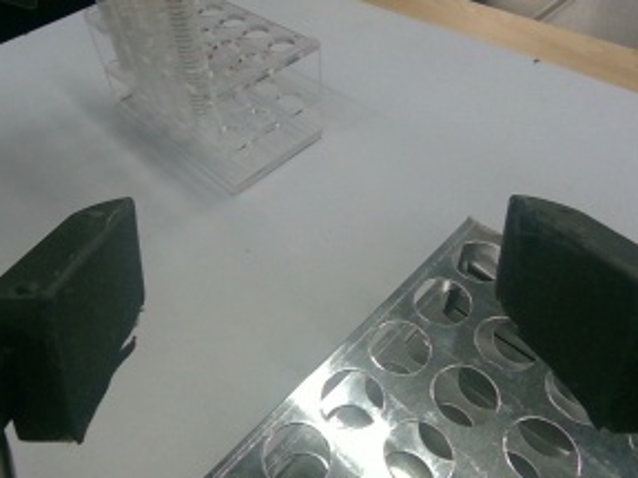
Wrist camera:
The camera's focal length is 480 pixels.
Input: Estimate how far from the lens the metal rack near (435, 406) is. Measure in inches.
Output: Close to 5.7 in.
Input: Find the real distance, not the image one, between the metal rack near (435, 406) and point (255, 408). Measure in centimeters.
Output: ~10.1 cm
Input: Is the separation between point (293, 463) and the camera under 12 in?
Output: yes
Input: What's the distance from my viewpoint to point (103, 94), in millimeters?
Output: 382 mm.
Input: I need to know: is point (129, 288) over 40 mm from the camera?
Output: yes
